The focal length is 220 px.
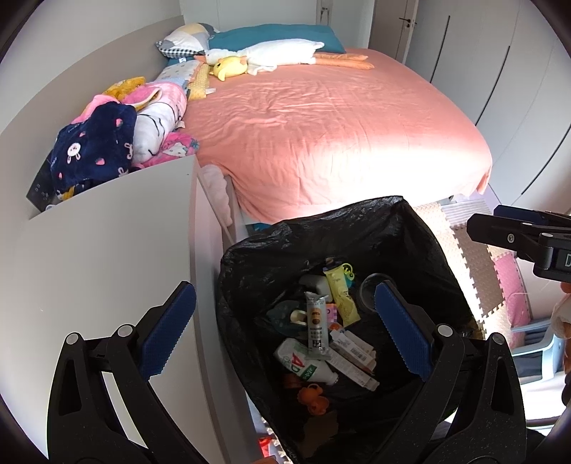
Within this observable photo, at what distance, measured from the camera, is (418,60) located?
1569mm

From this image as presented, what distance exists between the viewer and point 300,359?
373 millimetres

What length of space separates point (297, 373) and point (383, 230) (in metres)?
0.316

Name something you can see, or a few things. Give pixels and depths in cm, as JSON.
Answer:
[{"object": "trash bin", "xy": [421, 228], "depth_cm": 30.8}, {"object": "white bottle", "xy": [303, 366], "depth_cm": 36.3}, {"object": "grey wrapper", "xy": [317, 327], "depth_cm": 38.3}, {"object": "yellow pouch", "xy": [343, 293], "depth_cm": 43.5}, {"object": "pink bed", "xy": [321, 125], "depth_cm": 77.9}, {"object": "orange toy", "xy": [314, 396], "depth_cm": 34.0}]

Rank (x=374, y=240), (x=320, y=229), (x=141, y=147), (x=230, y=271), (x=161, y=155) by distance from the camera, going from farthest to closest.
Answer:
(x=161, y=155) > (x=141, y=147) > (x=374, y=240) > (x=320, y=229) > (x=230, y=271)

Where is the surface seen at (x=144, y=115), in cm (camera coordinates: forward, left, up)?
(50.7, 43.5, 34.5)

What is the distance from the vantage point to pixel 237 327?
264 mm

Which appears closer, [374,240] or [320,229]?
[320,229]

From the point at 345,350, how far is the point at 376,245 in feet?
0.701

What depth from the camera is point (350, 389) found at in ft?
1.150

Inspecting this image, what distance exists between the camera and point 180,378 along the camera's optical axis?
0.146 meters

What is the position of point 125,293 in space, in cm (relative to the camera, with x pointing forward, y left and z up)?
(18.3, 17.4, -7.1)

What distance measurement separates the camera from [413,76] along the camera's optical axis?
113.6cm

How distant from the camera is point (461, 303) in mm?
244

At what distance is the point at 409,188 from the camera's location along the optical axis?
90.3 cm

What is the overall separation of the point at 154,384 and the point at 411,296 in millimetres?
427

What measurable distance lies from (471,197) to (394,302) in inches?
69.37

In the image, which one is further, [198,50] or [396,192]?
[198,50]
